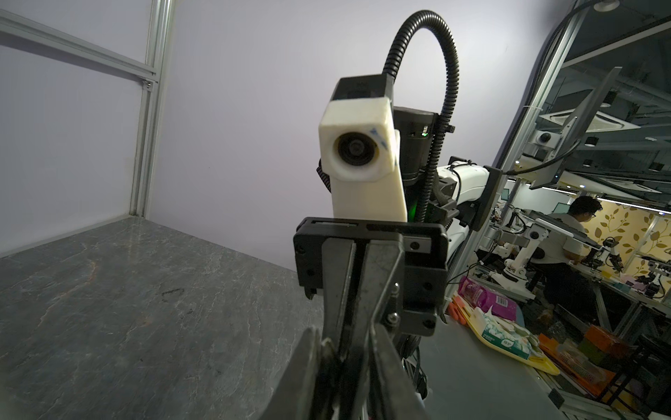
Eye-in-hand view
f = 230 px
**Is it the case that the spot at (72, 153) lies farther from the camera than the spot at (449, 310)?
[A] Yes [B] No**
[B] No

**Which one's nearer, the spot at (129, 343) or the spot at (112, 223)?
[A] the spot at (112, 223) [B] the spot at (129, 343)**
[B] the spot at (129, 343)

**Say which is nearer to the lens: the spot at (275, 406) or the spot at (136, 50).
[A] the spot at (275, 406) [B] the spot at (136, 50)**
[A] the spot at (275, 406)

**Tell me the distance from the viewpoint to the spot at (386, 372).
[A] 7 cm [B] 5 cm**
[A] 7 cm

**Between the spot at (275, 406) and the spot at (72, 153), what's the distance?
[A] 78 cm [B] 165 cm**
[A] 78 cm

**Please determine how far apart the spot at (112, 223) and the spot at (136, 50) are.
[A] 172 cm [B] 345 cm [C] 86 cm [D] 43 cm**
[D] 43 cm

